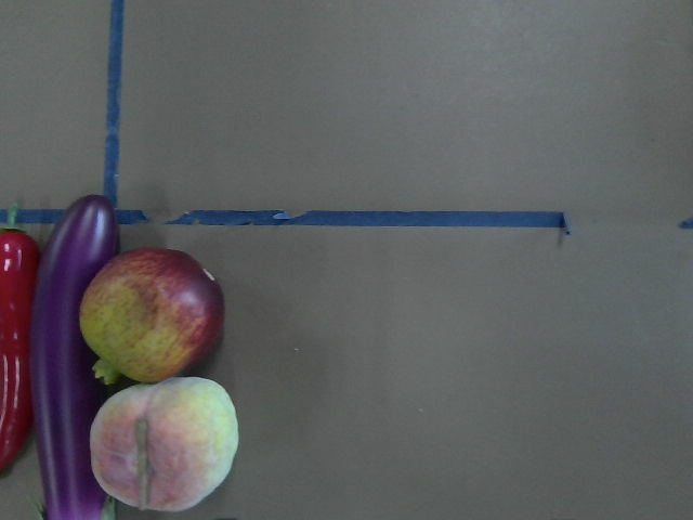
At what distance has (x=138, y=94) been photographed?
35.4cm

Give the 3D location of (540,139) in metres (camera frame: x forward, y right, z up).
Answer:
(0.328, 0.127, 0.078)

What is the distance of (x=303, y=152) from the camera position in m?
0.341

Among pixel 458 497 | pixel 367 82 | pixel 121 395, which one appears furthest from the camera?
pixel 367 82

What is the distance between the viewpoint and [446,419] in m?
0.321

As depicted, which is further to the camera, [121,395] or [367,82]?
[367,82]

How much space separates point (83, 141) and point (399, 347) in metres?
0.264

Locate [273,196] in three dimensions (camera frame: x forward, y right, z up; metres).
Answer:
(0.341, -0.051, 0.042)

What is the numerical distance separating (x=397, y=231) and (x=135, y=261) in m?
0.162

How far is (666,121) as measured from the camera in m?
0.322

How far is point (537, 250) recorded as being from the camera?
32.4 cm

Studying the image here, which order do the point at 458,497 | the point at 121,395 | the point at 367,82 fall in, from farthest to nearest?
the point at 367,82
the point at 458,497
the point at 121,395

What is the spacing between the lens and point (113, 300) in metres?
0.273

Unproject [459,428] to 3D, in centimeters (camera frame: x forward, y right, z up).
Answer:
(32.0, 7.1, -10.9)

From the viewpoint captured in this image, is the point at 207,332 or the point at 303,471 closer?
the point at 207,332

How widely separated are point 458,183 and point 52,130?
0.289 meters

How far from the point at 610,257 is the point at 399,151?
152 mm

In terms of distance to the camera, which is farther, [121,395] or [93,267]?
[93,267]

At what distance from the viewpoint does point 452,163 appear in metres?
0.332

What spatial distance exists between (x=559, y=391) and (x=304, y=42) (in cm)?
28.7

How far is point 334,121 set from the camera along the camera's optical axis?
34.1 cm

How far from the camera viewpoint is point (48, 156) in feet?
1.170

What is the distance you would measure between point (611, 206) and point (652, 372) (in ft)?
0.352
